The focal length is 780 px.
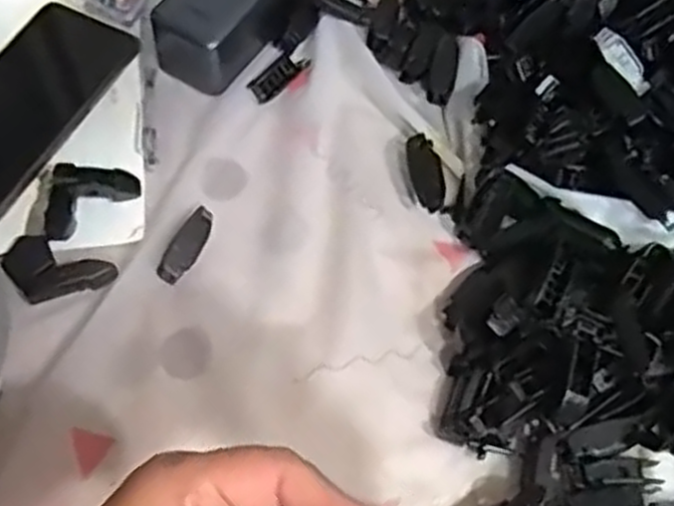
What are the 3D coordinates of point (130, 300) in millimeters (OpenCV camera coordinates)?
(-122, 29, 453)

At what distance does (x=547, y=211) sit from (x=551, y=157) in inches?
1.50

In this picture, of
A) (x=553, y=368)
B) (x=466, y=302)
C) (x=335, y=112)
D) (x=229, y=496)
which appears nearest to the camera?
(x=229, y=496)

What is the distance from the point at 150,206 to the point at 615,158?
283mm

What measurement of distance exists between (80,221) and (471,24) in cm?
30.1

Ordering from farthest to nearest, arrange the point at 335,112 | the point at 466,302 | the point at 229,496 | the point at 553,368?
the point at 335,112
the point at 466,302
the point at 553,368
the point at 229,496

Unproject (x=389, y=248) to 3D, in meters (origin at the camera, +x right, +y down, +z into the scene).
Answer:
(0.032, -0.002, 0.483)

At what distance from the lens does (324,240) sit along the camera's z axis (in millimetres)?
481

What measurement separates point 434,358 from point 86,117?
275 millimetres

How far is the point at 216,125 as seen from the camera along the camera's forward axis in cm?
52.2

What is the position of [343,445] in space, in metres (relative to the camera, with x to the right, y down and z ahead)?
(0.004, 0.107, 0.424)

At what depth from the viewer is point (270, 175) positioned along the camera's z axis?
0.503 m

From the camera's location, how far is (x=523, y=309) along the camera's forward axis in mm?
449

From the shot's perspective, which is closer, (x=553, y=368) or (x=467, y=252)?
(x=553, y=368)

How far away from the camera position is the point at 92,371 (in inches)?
16.98

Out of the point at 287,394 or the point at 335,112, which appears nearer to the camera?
the point at 287,394

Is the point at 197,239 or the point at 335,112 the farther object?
the point at 335,112

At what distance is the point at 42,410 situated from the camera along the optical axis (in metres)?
0.416

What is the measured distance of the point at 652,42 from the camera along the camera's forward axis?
0.521 metres

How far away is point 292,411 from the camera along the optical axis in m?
0.429

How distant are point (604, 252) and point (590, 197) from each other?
0.115 ft

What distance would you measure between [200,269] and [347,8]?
0.222 metres

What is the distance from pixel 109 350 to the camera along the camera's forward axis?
438 millimetres
